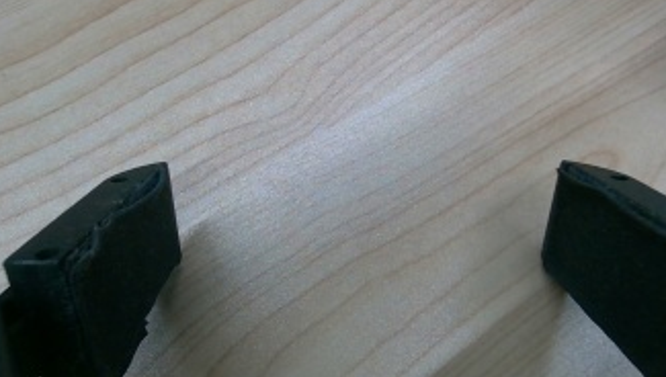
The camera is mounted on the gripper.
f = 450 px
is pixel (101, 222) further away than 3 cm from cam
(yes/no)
yes

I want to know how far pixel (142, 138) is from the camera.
11.0 cm

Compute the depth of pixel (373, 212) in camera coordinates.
10.3 cm

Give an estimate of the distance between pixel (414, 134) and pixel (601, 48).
6.2 cm

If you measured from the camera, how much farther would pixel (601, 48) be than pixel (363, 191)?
2.0 cm

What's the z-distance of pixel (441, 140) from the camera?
11.2 cm

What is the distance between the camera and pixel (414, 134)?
11.2 cm

